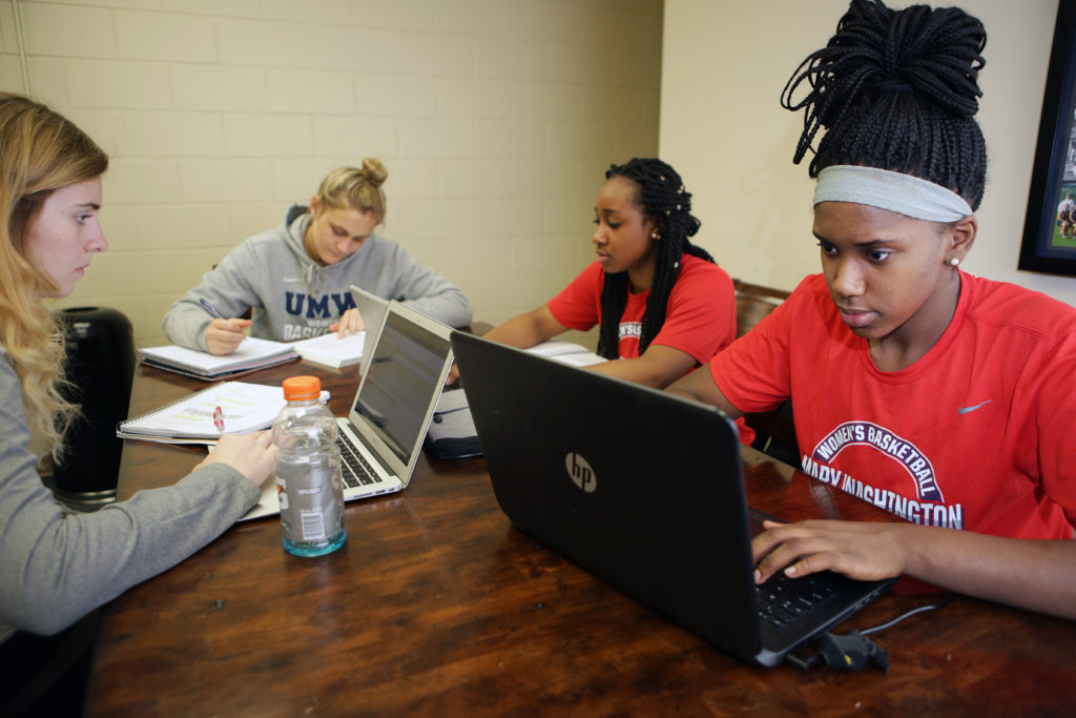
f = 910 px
Tell me how wide the plastic water bottle at (309, 472) is. In cm, please. Return JSON.
=> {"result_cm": 6.6}
how long is the thing, the plastic water bottle at (309, 472)
In cm, please. Return JSON.
=> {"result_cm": 18.8}
What's the physical length of the open laptop at (639, 497) in cm? Return JSON.
=> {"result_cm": 42.1}
Report the depth value at the plastic water bottle at (309, 472). In cm, please. Return JSON.
=> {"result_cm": 93.2}
between the silver laptop at (387, 407) and the open laptop at (639, 497) which is further from camera
Return JSON.
=> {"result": "silver laptop"}
What's the biggest dimension of the silver laptop at (387, 407) in cm? Return JSON.
=> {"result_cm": 32.9}
